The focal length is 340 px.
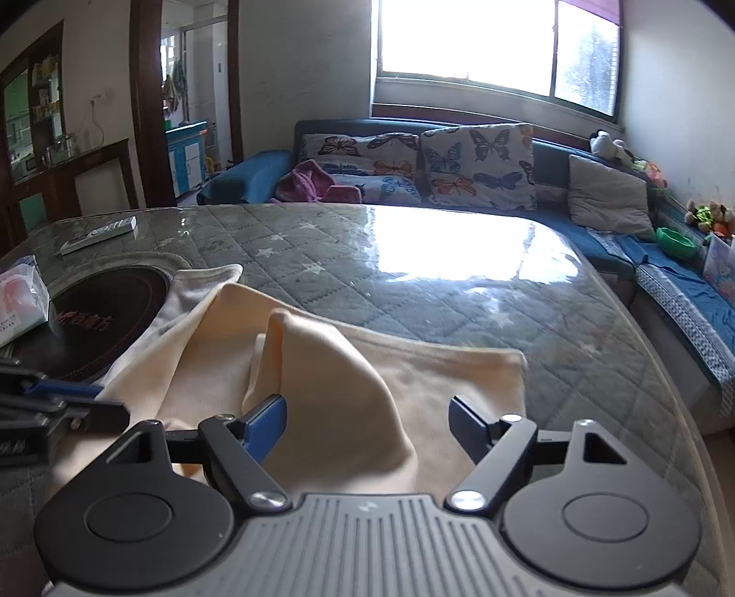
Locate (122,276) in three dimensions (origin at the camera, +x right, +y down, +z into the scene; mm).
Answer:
(-322, -54, 361)

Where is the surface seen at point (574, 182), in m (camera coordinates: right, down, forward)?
(1.201, -0.792, 1.606)

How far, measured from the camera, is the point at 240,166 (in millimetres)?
1343

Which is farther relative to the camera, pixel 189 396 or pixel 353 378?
pixel 189 396

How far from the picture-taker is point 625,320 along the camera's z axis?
30.4 cm

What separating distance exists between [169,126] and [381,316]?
11.723 ft

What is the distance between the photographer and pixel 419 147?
5.288 feet

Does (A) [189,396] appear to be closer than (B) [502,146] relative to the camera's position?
Yes

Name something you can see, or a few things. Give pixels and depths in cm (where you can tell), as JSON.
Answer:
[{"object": "remote", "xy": [98, 234], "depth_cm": 44.6}, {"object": "tissue pack", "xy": [23, 298]}]

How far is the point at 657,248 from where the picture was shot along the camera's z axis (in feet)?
4.34

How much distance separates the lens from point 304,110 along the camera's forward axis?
66.44 inches

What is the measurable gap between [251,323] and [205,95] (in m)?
4.29

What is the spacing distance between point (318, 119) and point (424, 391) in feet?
6.38

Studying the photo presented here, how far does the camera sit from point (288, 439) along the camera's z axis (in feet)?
0.59

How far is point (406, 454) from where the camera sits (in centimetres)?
17.4

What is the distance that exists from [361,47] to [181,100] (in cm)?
257.0

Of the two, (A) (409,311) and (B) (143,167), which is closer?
(A) (409,311)

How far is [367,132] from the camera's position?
1.65 meters
